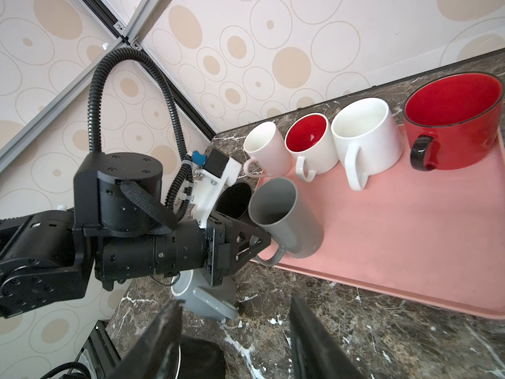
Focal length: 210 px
pre-approach fingertip alignment for the mug near [364, 125] (centimetres):
right by 22.1 and up by 1.5
the handle near [221, 305] lateral position vs fingertips (centimetres):
left by 1.9
fingertips to the pink tray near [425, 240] along approach axis (centimetres):
14.7
axial distance tip to the handle near [221, 305] (centimetres):
16.1
the pink tray lateral position vs fingertips (centimetres):
right by 24.3
fingertip approach offset of the mug near [364, 125] (centimetres):
29.6
